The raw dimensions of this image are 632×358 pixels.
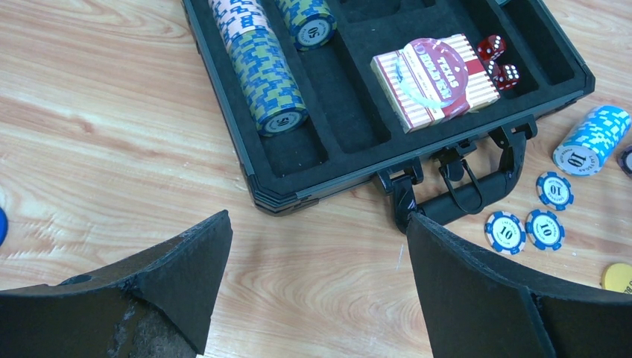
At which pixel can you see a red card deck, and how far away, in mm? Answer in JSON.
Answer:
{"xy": [387, 78], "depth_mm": 246}

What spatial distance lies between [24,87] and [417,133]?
0.32 meters

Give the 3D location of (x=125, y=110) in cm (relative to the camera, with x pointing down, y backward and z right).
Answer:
(-5.9, -26.6, -16.4)

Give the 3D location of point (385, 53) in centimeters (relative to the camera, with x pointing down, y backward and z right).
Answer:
(-10.6, -26.4, 5.2)

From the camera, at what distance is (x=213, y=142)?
10.69 inches

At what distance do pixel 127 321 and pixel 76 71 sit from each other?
289mm

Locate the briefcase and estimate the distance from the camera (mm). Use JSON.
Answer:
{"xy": [328, 185], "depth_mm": 222}

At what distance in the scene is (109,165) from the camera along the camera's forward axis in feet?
0.82

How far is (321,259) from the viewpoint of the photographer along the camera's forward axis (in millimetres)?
257

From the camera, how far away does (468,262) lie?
9.0 centimetres

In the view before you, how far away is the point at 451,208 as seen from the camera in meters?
0.27

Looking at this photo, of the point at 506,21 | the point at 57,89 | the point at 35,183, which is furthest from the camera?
the point at 506,21

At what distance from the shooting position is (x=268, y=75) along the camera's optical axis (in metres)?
0.22

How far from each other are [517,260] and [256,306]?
23.0 centimetres

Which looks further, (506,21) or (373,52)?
(506,21)

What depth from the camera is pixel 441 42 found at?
25.6cm

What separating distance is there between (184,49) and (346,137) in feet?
0.57

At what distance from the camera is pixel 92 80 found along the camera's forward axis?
269mm

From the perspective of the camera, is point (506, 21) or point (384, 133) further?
point (506, 21)
